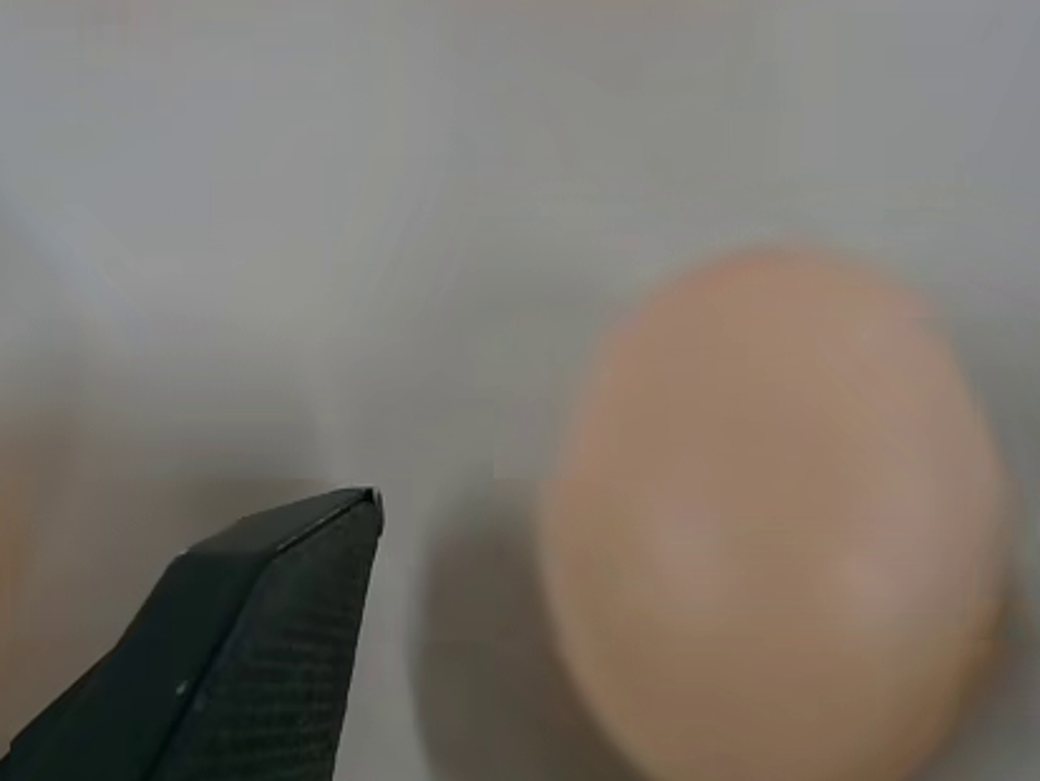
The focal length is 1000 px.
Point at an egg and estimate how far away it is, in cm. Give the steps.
Pixel: (774, 507)
Edges: (540, 535), (1008, 535)
Size in the image = 1008 - 540 = 468 px
Real size: about 4.6 cm
Distance from the camera = focal length * real size / size in the image = 1000 * 4.6 / 468 = 9.8 cm
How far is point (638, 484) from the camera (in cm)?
9.1
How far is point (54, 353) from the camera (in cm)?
12.2
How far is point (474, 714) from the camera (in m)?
0.10
